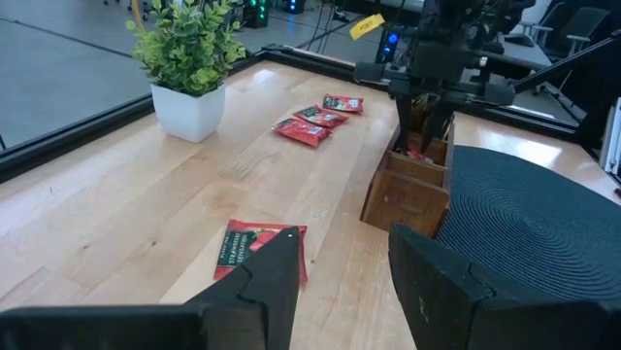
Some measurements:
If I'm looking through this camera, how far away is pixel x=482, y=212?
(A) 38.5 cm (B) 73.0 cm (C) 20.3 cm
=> A
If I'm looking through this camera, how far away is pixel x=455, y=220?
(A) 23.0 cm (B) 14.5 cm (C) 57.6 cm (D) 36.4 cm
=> D
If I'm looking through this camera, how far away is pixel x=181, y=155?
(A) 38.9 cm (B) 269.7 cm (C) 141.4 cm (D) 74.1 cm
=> A
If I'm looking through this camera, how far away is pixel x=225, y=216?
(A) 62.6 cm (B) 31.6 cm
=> B
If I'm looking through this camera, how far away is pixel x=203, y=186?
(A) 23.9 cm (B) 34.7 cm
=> B
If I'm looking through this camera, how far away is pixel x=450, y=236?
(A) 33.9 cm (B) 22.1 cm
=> A
